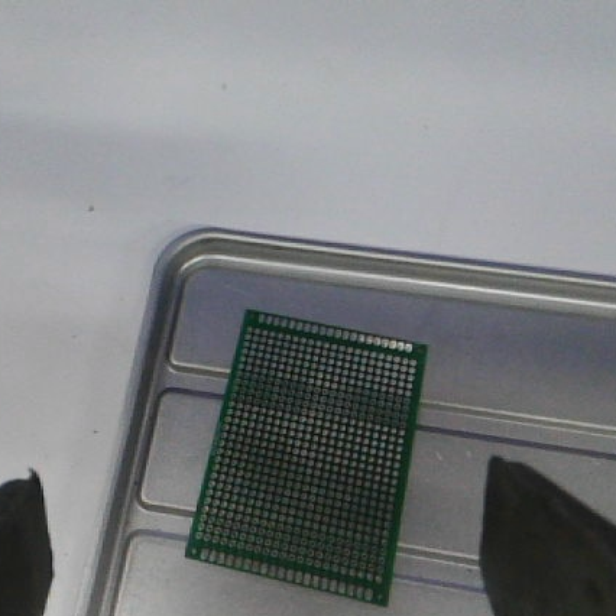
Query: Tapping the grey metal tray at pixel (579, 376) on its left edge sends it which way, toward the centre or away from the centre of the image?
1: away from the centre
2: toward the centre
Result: 1
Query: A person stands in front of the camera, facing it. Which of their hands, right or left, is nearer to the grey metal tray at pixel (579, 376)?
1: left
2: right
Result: 1
